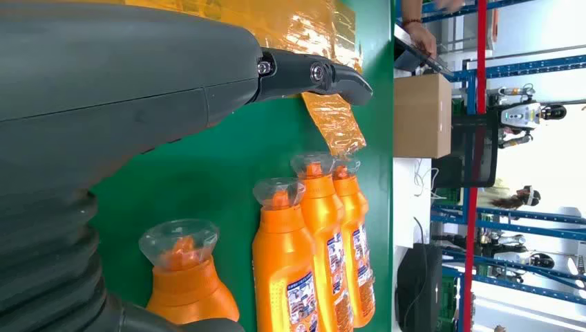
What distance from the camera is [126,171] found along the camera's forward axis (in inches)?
10.23

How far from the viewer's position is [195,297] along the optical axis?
0.864 ft

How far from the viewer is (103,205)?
246 millimetres

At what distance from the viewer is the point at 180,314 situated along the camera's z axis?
0.845 feet
